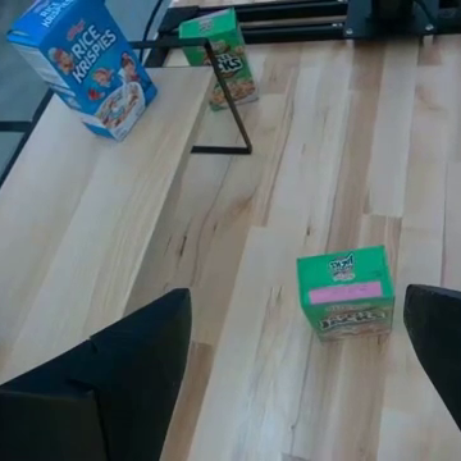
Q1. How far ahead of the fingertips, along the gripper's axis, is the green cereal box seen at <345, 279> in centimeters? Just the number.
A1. 19.5

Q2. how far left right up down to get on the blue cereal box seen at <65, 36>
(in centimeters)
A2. 16.6 left, 9.2 up

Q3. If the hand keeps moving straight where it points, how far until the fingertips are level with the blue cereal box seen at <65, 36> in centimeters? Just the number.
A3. 26.9

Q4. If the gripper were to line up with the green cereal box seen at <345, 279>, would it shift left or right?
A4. right

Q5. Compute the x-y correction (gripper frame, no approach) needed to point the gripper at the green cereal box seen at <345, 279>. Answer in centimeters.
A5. 5.7 right, 8.8 down

